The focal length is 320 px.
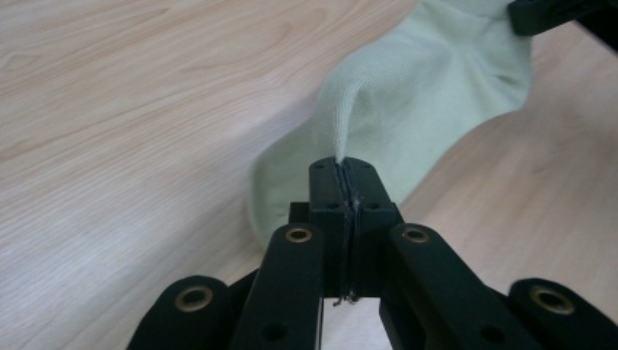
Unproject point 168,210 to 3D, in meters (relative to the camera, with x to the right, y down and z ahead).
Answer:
(-0.080, 0.020, 0.180)

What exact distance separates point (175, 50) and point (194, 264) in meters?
0.156

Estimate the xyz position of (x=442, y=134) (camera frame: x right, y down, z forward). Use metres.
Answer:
(0.073, -0.022, 0.173)

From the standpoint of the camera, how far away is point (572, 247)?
0.755ft

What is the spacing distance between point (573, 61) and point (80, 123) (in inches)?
18.00

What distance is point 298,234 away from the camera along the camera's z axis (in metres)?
0.074

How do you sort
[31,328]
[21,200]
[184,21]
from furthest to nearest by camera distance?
[184,21] > [21,200] > [31,328]

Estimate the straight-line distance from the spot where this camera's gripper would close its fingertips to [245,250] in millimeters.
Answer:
88

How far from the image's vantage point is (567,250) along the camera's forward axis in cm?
22.8

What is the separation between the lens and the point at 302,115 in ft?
0.747

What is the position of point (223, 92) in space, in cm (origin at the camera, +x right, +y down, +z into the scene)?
(-6.0, -5.8, 22.2)

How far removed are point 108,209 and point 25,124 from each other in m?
0.075

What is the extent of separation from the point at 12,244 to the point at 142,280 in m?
0.066

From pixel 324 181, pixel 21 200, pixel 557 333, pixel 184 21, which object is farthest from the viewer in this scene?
pixel 184 21

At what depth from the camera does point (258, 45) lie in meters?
0.248

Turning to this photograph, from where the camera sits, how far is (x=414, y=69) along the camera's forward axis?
152 mm

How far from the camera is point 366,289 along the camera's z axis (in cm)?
8.2

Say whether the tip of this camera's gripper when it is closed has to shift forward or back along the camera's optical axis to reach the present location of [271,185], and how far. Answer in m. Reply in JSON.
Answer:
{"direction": "forward", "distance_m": 0.083}

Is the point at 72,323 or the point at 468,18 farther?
the point at 468,18

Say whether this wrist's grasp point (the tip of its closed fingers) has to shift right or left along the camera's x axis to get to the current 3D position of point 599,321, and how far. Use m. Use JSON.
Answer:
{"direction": "right", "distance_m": 0.039}

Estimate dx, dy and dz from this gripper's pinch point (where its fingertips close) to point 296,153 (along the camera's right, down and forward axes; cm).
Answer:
(-1.8, -2.2, 9.4)

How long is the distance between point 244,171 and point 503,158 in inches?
8.08

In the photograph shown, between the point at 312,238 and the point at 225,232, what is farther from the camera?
the point at 225,232

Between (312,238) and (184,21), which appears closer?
(312,238)

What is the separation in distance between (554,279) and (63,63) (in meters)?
0.360

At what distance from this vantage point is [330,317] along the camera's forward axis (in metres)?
0.173

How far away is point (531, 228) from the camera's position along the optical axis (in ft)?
0.752
